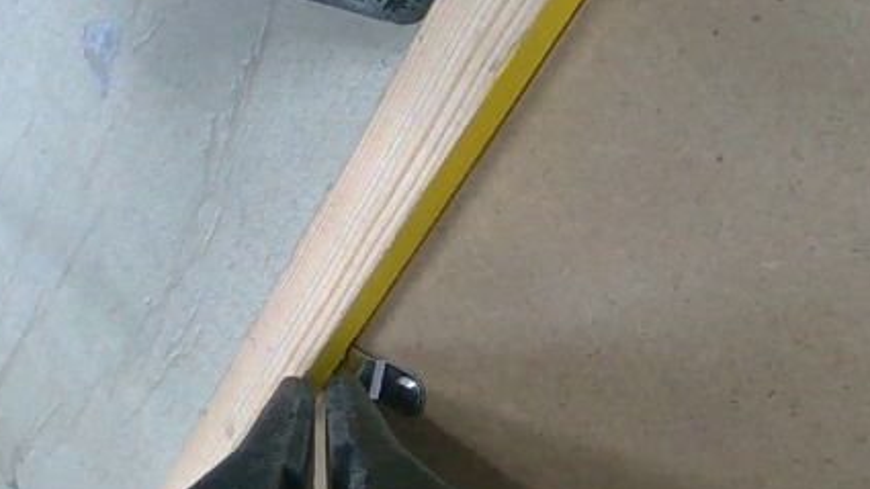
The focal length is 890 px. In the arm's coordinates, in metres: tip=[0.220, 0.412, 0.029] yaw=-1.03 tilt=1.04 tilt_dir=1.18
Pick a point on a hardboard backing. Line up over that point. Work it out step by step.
Hardboard backing: at (780, 318)
Going straight down, the gripper lands at: (366, 383)
Error right in the image ≈ 0.069 m
Error up in the image ≈ 0.019 m
Image right, in the arm's axes = (cos(yaw), sin(yaw)) = (cos(-1.03), sin(-1.03)) = (0.515, -0.857)
Image up, in the arm's axes = (-sin(yaw), cos(yaw)) = (0.857, 0.515)
Move = error right · image right + error up · image up = 0.069 · (0.515, -0.857) + 0.019 · (0.857, 0.515) = (0.052, -0.049) m
Target = tip + move = (0.220, 0.412) + (0.052, -0.049) = (0.272, 0.363) m
Distance to move = √(0.052² + (-0.049)²) = 0.071 m
Already lined up (within 0.02 m)? 0.071 ≥ 0.02, so no
